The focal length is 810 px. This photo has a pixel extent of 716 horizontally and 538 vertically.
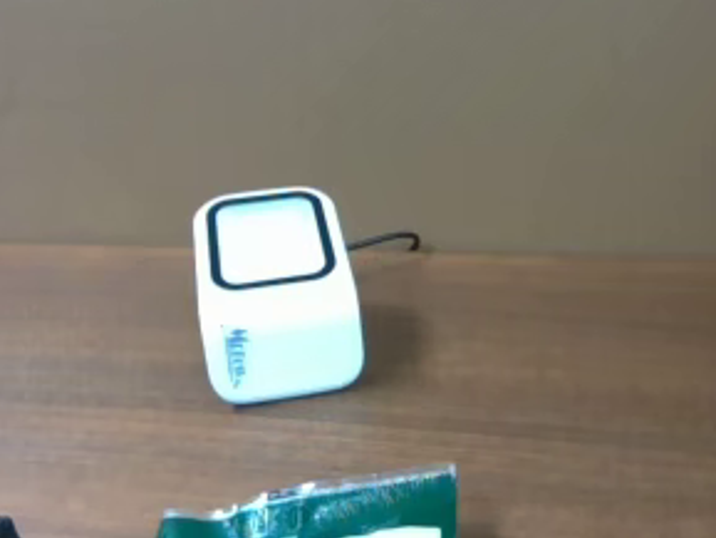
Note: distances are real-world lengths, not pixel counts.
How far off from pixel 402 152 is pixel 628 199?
0.573 feet

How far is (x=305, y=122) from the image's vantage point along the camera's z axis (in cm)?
62.6

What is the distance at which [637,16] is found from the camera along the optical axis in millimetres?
537

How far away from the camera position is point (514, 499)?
14.81 inches

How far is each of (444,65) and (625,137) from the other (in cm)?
14.2

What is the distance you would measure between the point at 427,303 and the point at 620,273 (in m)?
0.147

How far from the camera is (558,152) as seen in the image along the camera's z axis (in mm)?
590

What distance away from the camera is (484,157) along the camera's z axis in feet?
1.985

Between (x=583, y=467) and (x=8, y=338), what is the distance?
394mm

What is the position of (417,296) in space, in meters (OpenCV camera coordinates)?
(0.044, 0.020, 0.577)

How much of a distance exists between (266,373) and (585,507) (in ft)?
0.624

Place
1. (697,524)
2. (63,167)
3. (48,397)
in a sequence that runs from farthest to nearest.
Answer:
(63,167), (48,397), (697,524)

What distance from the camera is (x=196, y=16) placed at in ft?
2.002

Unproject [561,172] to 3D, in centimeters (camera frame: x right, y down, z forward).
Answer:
(15.3, -7.3, 59.6)

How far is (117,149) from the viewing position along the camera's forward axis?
67.5 centimetres

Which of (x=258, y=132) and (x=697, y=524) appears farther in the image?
(x=258, y=132)

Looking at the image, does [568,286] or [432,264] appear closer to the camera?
[568,286]

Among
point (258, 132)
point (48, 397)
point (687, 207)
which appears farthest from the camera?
point (258, 132)

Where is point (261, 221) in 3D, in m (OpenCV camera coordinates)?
(-0.059, -0.029, 0.502)

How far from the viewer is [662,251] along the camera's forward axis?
604 millimetres

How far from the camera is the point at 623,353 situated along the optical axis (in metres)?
0.485

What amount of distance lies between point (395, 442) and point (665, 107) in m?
0.317

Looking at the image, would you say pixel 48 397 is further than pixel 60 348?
No
